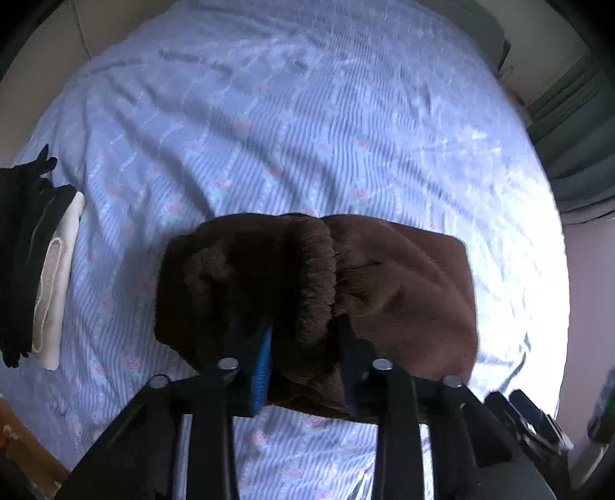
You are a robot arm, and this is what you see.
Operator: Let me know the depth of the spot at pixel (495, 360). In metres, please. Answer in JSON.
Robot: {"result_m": 0.246}
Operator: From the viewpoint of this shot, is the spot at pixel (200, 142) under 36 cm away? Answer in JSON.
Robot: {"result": true}
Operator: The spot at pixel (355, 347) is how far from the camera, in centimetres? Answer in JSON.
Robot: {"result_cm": 8.6}
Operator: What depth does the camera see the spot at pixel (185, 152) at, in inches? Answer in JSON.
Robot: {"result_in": 8.9}
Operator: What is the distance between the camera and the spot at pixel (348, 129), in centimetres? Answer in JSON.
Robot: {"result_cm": 26.9}
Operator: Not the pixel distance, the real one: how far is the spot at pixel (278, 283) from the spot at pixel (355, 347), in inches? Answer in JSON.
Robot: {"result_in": 2.0}
